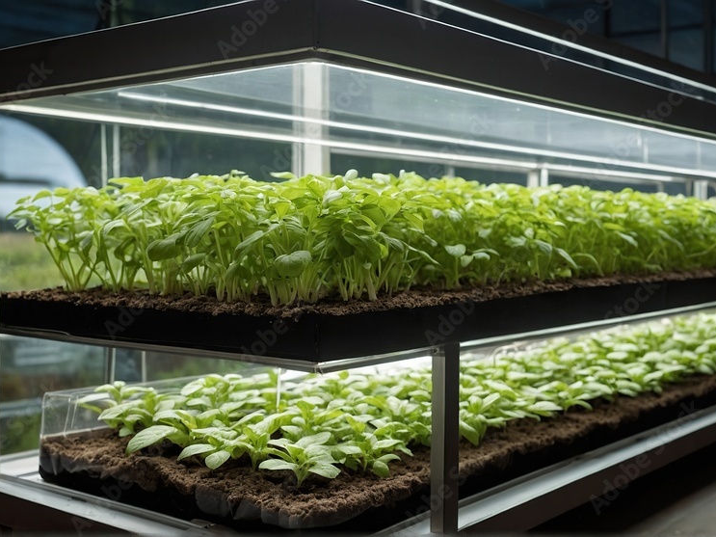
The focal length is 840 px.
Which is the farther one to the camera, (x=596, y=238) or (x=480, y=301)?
(x=596, y=238)

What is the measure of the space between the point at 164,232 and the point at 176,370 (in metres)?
2.08

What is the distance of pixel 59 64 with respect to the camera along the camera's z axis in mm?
2496

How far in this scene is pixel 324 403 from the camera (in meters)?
2.89

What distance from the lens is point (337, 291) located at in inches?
92.6

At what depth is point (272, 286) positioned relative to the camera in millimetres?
2180

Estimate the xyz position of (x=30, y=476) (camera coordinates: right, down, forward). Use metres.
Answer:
(-1.11, 0.70, 2.85)

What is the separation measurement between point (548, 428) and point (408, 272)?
3.03ft

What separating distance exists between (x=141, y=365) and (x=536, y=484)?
7.26 feet

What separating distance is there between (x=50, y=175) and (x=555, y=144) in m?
2.60

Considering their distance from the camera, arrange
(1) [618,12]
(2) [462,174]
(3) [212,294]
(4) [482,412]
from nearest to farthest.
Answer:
(3) [212,294] → (4) [482,412] → (2) [462,174] → (1) [618,12]

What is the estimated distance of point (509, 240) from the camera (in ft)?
8.97

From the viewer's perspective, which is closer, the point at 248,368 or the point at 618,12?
the point at 248,368

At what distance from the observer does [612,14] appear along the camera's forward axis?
18.5ft

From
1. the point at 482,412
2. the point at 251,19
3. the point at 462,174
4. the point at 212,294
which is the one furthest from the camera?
the point at 462,174

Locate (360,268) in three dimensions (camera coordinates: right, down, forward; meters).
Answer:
(0.01, 0.00, 2.24)

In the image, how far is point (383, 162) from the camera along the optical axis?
3.40 metres

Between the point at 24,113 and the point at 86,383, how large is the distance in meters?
2.14

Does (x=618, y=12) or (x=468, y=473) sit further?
(x=618, y=12)

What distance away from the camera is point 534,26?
368 centimetres

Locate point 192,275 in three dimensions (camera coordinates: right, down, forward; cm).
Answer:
(-49, 2, 248)

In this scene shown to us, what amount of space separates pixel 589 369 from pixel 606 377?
8 centimetres

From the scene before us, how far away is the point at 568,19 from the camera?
17.0 ft
